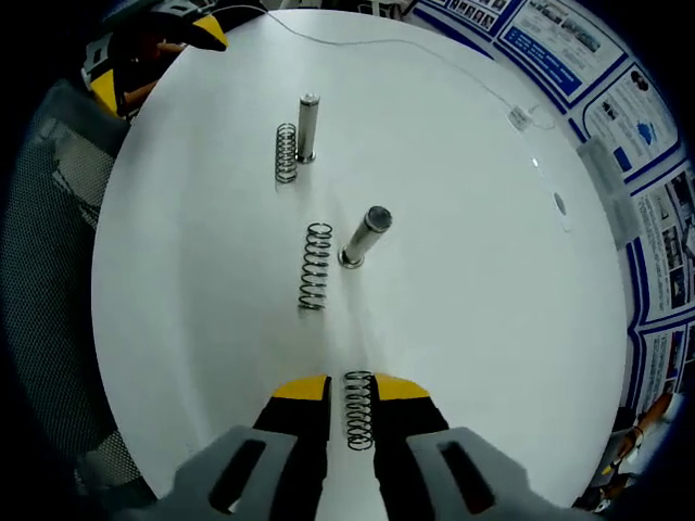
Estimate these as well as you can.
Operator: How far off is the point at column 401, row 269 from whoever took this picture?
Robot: 6.0 inches.
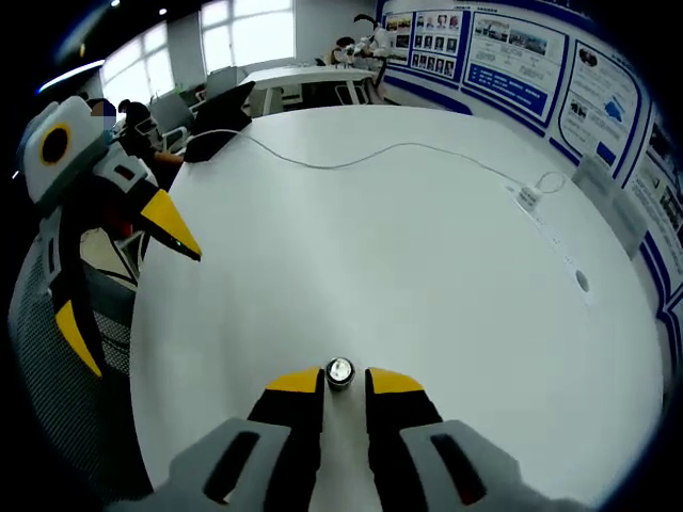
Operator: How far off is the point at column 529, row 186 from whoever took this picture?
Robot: 10.4 inches.
